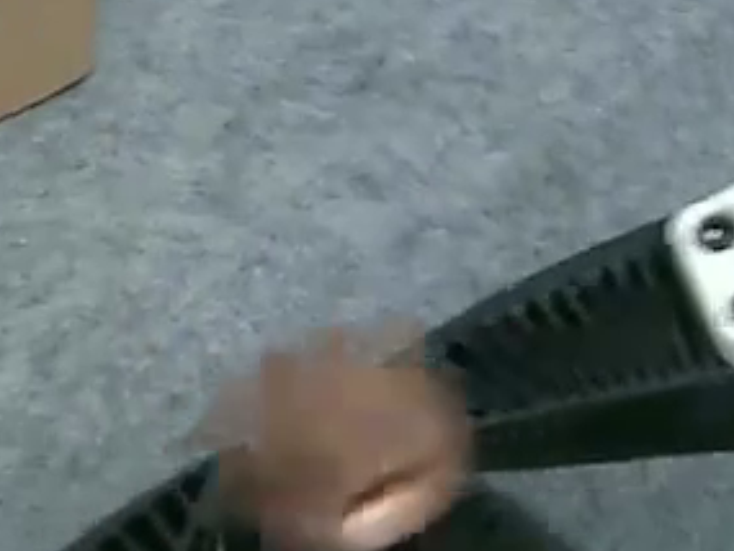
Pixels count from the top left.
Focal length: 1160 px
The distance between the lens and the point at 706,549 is 0.308 metres.
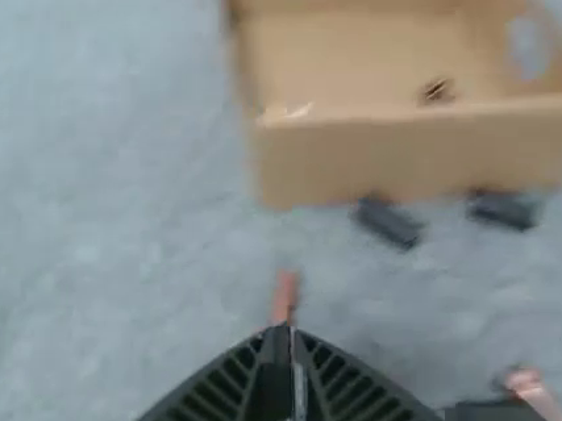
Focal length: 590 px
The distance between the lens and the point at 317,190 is 0.309 metres.
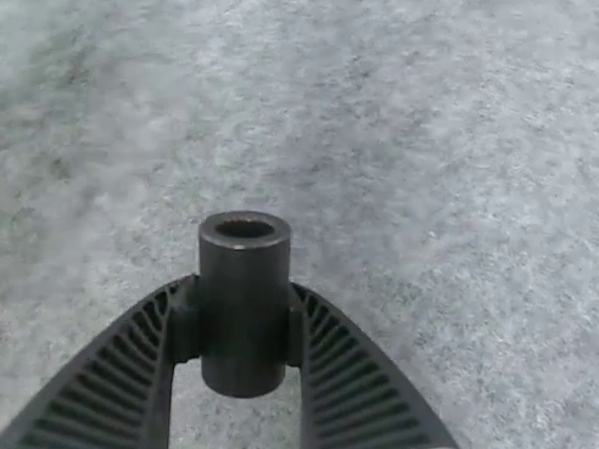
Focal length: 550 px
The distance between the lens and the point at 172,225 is 0.253 metres.
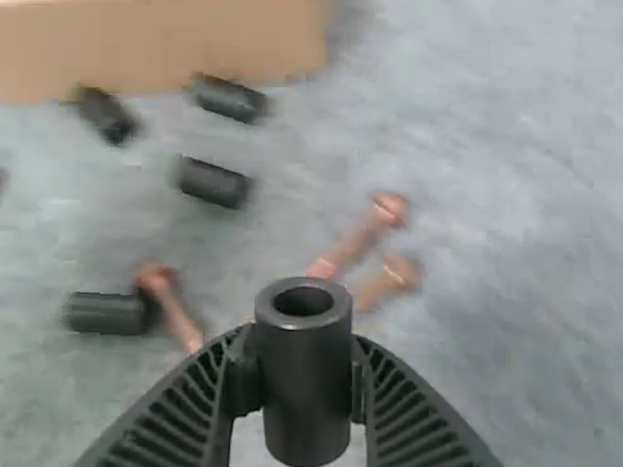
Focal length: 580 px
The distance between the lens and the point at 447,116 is 0.304 metres.
